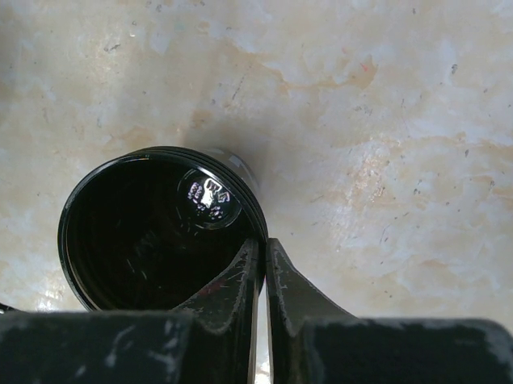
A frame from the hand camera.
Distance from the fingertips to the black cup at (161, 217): 8.7 centimeters.
